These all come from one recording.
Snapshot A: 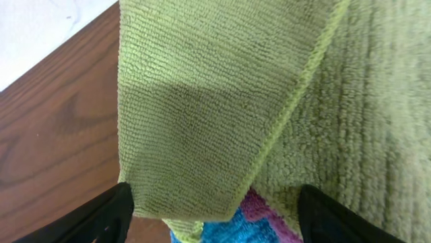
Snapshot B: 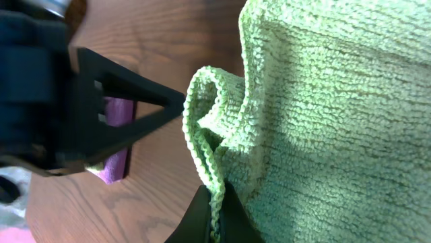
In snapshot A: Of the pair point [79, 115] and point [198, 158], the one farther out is point [79, 115].
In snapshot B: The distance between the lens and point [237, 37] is 21 cm.
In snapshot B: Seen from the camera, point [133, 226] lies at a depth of 29 cm.
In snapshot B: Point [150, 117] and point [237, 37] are 12 cm apart.
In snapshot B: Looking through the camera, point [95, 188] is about 37 cm away.
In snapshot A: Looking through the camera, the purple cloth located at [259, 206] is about 10 cm away.
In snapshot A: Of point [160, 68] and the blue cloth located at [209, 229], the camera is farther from the blue cloth located at [209, 229].
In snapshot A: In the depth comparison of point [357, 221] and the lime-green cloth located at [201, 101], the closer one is point [357, 221].
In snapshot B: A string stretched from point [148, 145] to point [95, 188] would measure 17 cm.
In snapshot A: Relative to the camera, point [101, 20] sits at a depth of 21 cm.
